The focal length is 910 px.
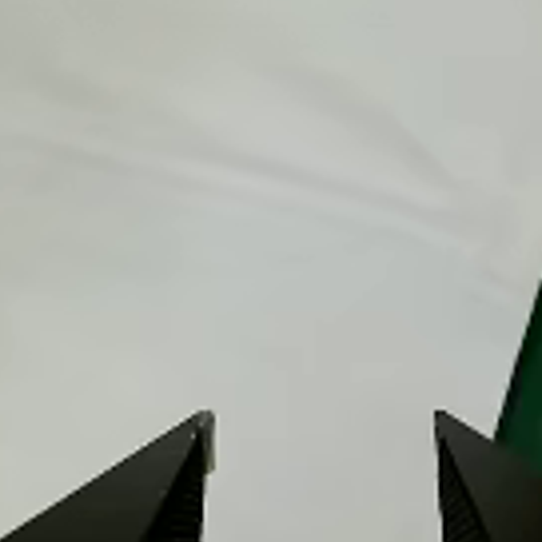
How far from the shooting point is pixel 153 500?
5.08 inches

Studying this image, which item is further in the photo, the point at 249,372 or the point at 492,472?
the point at 249,372

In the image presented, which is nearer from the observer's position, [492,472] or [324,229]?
[492,472]

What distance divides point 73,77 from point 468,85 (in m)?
0.157

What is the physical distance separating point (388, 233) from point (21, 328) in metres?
0.166

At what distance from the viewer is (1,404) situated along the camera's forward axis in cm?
40.9

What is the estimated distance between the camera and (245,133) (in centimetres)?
36.1

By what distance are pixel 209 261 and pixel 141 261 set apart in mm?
29

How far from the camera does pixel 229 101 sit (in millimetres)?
360

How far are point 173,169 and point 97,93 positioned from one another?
0.143 feet

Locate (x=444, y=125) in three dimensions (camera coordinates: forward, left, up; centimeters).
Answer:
(34.0, -6.4, 5.4)

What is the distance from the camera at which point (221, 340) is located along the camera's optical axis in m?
0.378

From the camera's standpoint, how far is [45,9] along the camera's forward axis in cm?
37.0

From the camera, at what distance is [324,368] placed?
0.368 meters

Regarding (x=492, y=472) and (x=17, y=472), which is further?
(x=17, y=472)

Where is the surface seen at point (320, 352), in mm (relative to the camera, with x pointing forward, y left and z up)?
(368, -20, -33)

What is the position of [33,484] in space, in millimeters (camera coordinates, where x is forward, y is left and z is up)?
(412, 108, -97)

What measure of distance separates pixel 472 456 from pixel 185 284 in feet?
0.809

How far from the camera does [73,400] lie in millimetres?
399

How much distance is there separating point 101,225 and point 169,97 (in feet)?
0.198

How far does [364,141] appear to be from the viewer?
0.349m
